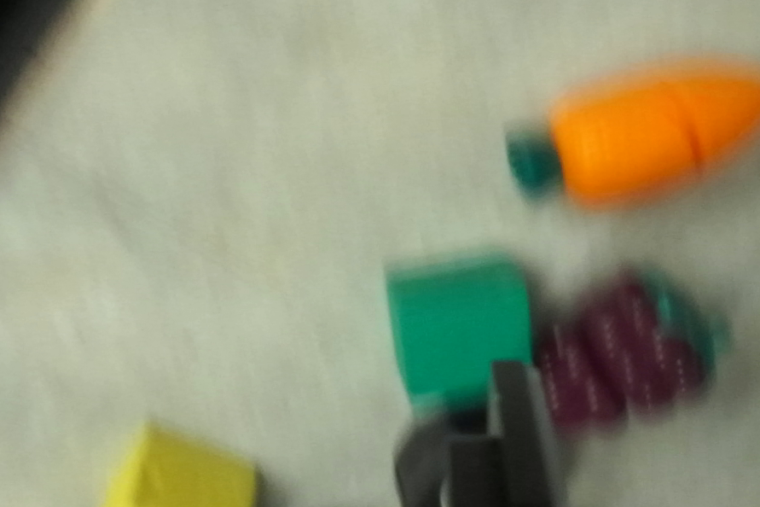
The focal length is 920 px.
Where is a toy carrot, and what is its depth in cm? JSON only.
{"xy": [646, 127], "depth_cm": 25.0}
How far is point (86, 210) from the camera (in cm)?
25.4
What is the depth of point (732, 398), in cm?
35.1
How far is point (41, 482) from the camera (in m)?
0.295
